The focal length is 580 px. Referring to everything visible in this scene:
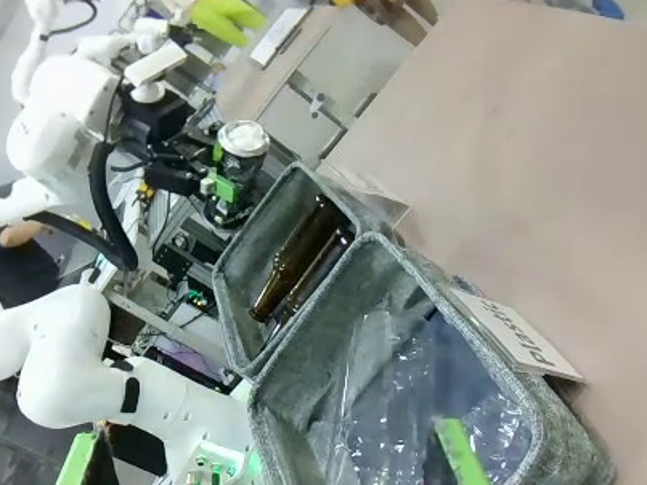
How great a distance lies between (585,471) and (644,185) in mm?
248

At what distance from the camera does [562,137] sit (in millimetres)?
552

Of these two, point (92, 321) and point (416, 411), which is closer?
point (416, 411)

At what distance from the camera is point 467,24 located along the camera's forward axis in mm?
844

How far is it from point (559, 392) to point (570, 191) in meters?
0.194

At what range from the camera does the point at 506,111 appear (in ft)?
2.142

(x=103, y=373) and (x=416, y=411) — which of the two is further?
(x=103, y=373)

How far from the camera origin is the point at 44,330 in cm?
76.0

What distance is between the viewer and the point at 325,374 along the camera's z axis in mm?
581

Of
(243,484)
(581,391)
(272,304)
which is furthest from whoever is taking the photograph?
(243,484)

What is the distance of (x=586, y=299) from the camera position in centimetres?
43.3

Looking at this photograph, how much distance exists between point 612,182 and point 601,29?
226mm

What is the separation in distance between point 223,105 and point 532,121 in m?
2.066

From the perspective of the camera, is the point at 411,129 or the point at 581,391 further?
the point at 411,129

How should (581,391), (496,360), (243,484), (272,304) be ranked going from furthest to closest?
(243,484) > (272,304) > (581,391) > (496,360)

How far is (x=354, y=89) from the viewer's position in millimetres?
2516

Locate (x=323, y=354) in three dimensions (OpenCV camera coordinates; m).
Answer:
(0.001, 0.110, 0.570)

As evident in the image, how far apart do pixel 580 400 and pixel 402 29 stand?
208.3 centimetres

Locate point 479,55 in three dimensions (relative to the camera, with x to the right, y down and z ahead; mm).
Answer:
(219, -259, 770)

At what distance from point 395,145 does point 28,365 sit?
61.9cm

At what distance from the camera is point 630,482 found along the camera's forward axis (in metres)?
0.320

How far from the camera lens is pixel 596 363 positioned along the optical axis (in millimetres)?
394

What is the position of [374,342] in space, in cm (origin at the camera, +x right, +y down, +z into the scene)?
(5.1, 9.7, 56.6)
